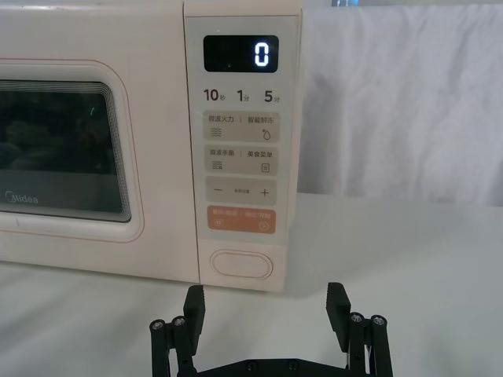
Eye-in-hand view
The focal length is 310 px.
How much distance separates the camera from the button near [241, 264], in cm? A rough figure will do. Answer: ~28cm
